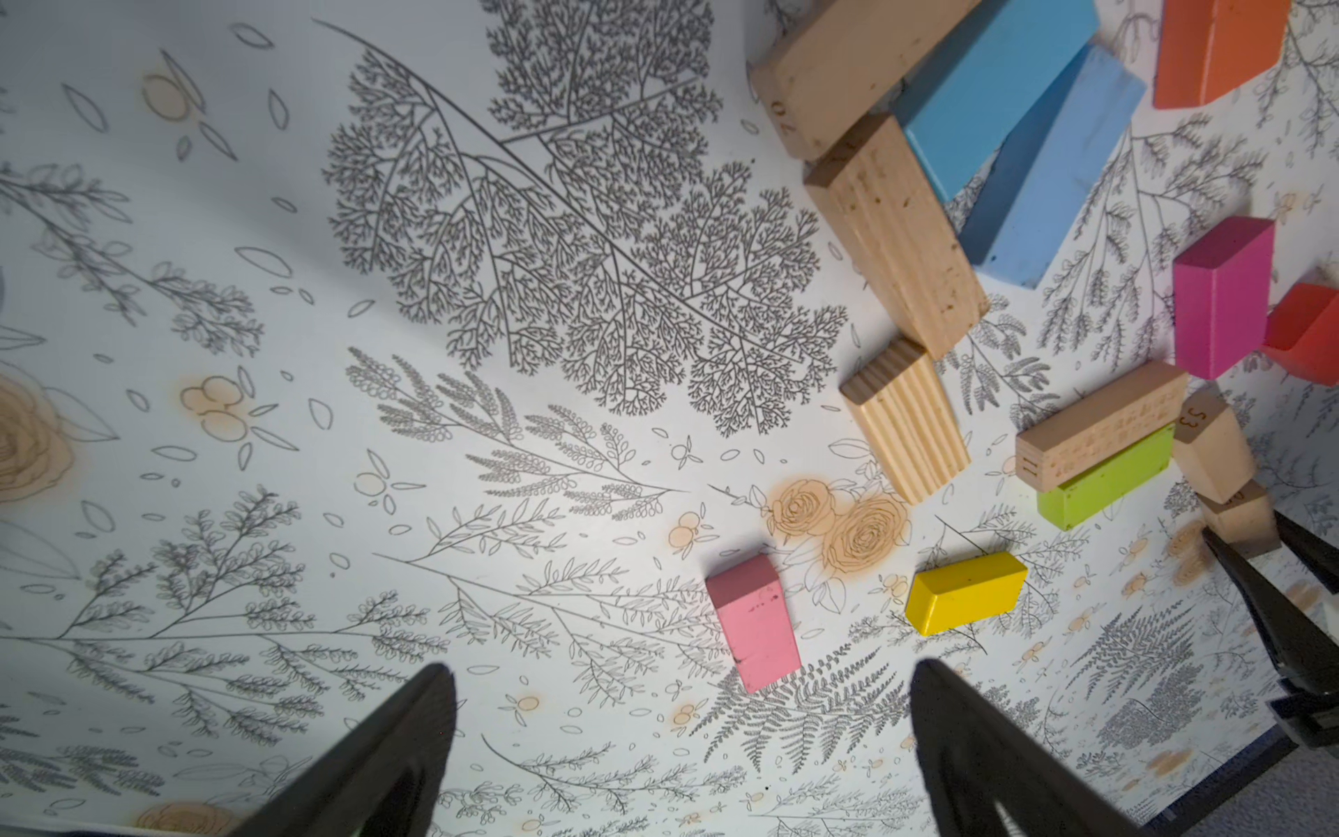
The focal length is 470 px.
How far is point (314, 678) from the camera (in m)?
0.17
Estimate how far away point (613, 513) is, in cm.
17.2
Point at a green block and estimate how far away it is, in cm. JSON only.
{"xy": [1101, 483], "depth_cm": 22.1}
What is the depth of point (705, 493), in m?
0.18
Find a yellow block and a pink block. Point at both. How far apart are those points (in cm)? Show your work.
Yellow block: at (964, 589), depth ≈ 22.9 cm
Pink block: at (754, 624), depth ≈ 19.6 cm
Gap across the image ≈ 10.8 cm
Depth gap = 22.9 - 19.6 = 3.3 cm
Total distance = sqrt(gap across the image^2 + depth gap^2) = sqrt(10.8^2 + 3.3^2) = 11.3 cm
